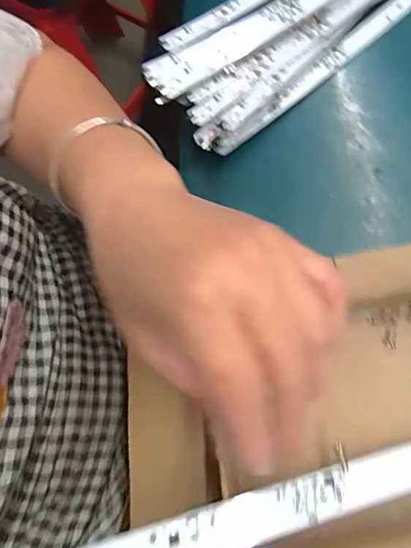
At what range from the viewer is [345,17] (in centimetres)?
33.0

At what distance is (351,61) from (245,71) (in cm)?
9.9

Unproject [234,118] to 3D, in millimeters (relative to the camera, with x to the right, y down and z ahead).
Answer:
(21, -111, 300)

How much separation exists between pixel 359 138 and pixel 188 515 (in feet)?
0.845

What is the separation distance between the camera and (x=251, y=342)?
176 millimetres

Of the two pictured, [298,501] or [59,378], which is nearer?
[298,501]

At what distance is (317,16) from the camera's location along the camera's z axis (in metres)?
0.336

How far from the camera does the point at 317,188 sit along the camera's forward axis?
315 millimetres

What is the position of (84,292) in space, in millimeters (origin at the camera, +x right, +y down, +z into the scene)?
(-87, 8, 365)

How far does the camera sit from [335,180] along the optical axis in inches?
12.34

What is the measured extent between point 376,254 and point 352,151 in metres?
0.083

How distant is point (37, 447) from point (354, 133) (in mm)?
299

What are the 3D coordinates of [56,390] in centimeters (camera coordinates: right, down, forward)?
(-9.2, 6.8, 32.8)

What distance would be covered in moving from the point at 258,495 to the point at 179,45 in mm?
320

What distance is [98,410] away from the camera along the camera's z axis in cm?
33.6

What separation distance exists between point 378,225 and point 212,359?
18.5 centimetres

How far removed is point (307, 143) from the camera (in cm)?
32.6

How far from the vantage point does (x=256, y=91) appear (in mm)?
313

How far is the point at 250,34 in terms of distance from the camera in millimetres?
337
